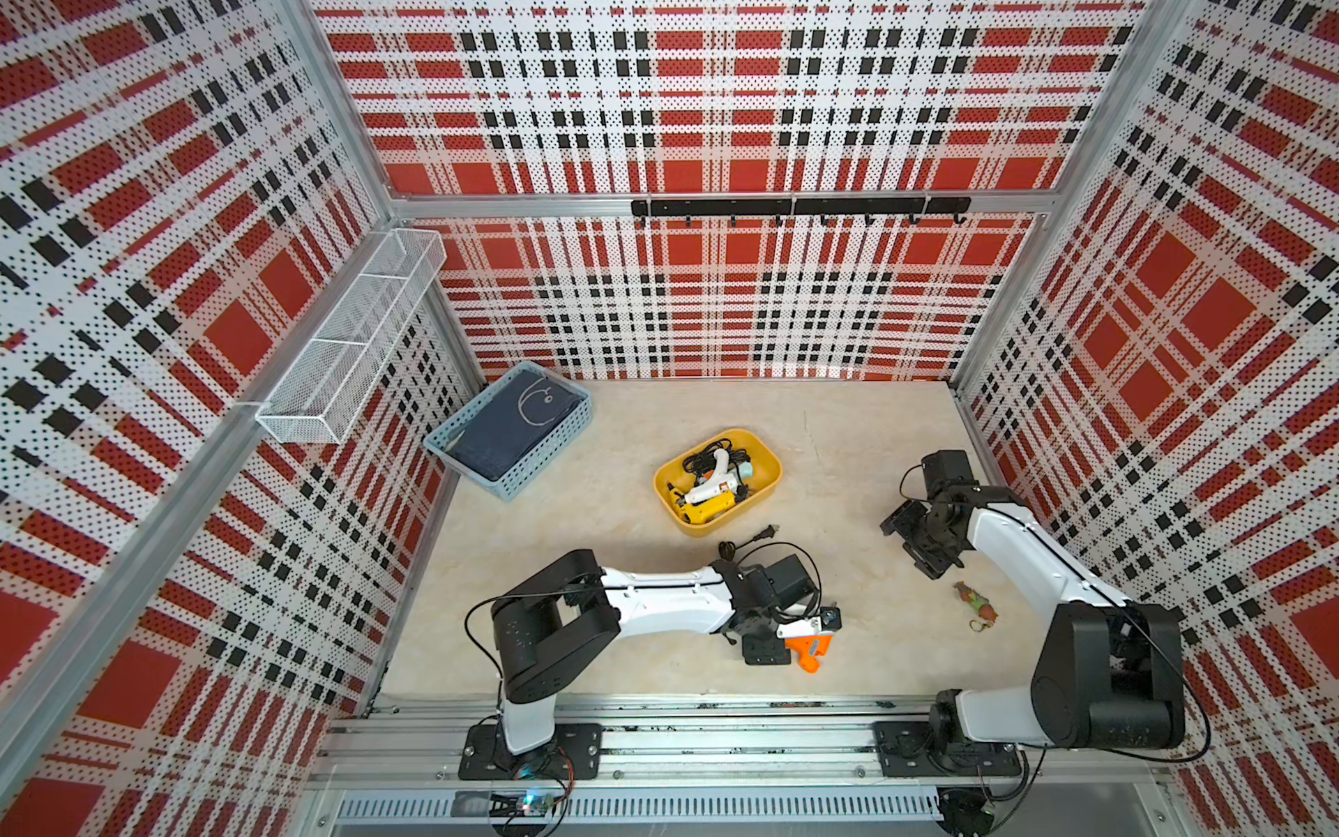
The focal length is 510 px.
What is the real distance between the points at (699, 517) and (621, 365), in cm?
48.6
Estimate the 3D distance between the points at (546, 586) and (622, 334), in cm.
78.8
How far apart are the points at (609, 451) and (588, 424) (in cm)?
9.2
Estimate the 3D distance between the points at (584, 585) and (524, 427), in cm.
62.9
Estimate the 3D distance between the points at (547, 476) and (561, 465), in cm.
3.6
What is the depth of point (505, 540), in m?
0.992
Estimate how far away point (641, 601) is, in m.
0.508
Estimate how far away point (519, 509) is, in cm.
102.8
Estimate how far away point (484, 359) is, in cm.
122.9
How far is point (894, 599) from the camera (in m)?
0.890
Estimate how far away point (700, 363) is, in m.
1.274
